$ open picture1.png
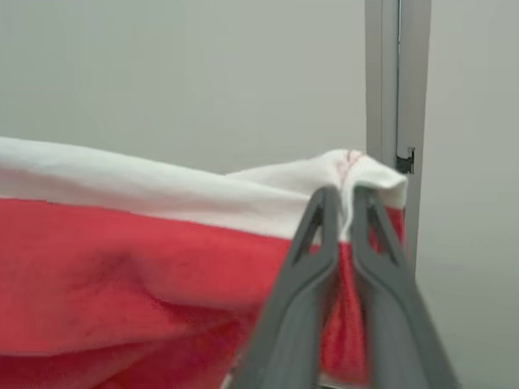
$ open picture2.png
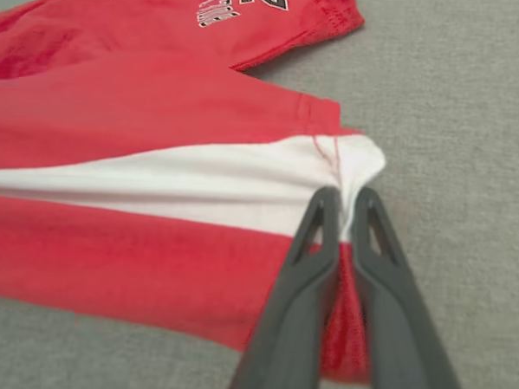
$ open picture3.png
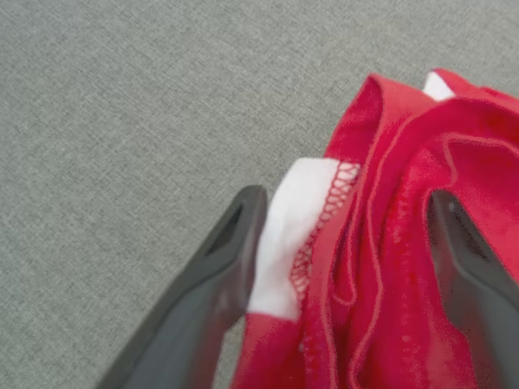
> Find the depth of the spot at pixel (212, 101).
Close to 19.2 cm.
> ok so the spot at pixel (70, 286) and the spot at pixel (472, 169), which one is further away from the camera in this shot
I think the spot at pixel (70, 286).
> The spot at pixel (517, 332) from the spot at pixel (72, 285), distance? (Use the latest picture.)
Just about 16.0 cm.
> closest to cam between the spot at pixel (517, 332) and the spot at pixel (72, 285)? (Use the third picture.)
the spot at pixel (517, 332)
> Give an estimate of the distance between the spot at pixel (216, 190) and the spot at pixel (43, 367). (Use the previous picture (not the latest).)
About 10.8 cm, straight-line.
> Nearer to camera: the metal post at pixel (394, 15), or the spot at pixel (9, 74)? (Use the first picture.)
The metal post at pixel (394, 15) is closer.
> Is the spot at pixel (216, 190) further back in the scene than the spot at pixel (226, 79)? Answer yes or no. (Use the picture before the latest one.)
no
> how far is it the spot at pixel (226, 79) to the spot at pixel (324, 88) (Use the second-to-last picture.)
About 5.1 cm.
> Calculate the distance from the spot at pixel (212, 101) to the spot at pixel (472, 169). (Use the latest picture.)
Around 11.8 cm, point to point.
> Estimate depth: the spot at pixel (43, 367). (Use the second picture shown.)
Approximately 19.7 cm.
